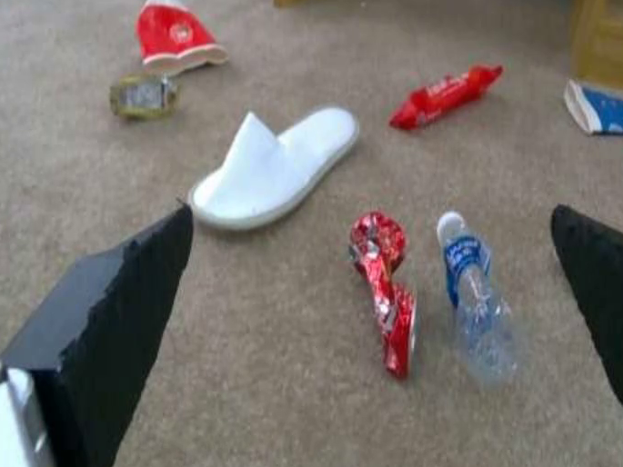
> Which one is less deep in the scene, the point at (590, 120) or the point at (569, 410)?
the point at (569, 410)
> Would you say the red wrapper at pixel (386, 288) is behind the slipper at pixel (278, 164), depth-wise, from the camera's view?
no
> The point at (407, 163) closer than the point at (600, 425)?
no
